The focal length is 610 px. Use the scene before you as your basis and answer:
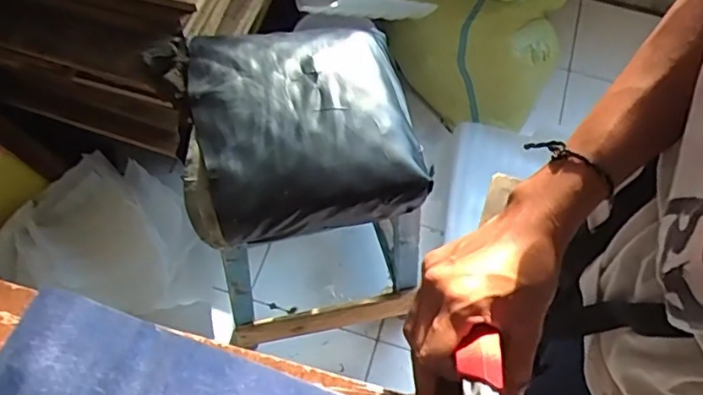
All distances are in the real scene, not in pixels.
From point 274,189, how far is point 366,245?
0.514 meters

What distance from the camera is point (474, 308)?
14.44 inches

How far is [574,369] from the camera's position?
507 millimetres

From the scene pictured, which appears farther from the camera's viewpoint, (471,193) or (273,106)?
(471,193)

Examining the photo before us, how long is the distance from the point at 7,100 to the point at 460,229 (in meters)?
0.978

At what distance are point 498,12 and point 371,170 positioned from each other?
71.0 centimetres

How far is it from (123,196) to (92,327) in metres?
0.900

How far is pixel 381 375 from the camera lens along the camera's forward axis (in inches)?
50.27

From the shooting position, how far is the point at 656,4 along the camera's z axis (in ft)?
5.746

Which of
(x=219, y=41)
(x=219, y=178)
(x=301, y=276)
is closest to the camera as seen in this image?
(x=219, y=178)

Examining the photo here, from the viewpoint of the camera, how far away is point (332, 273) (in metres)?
1.314

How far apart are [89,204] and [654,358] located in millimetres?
1167

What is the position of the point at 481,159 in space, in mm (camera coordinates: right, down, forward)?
(309, -92, 1449)

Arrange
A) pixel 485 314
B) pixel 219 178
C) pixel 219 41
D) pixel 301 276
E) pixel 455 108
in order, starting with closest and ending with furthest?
1. pixel 485 314
2. pixel 219 178
3. pixel 219 41
4. pixel 301 276
5. pixel 455 108

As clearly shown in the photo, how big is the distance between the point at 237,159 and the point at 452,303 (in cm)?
50.4

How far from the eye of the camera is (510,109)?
58.55 inches

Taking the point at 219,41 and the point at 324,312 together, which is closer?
the point at 219,41

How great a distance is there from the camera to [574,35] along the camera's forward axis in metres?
1.648

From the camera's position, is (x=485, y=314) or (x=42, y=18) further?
(x=42, y=18)

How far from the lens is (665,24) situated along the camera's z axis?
0.395 metres

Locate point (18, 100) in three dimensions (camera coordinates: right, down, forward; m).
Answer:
(-0.652, -0.189, 1.189)

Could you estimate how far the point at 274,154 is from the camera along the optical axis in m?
0.825

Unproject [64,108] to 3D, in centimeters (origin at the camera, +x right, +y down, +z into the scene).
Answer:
(-56.9, -17.7, 120.6)
